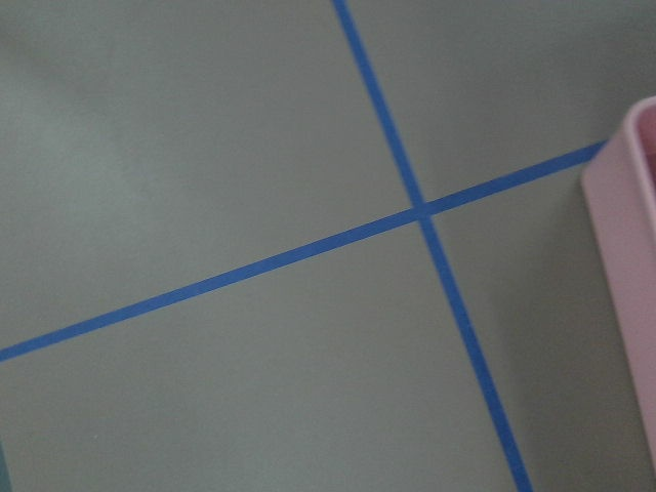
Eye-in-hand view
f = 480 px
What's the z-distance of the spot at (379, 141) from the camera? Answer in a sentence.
The spot at (379, 141) sits 0.356 meters from the camera.
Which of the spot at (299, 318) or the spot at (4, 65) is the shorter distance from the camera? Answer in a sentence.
Weighing the spot at (299, 318) against the spot at (4, 65) for camera distance, the nearer is the spot at (299, 318).
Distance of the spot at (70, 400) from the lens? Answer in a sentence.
The estimated depth of the spot at (70, 400) from the camera is 0.387 meters.
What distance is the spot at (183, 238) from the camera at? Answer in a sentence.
Measured from the camera, the spot at (183, 238) is 0.378 meters away.
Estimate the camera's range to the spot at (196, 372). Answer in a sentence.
Along the camera's viewing axis, the spot at (196, 372) is 0.371 meters out.
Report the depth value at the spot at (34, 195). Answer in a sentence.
The distance from the camera to the spot at (34, 195) is 0.404 meters.
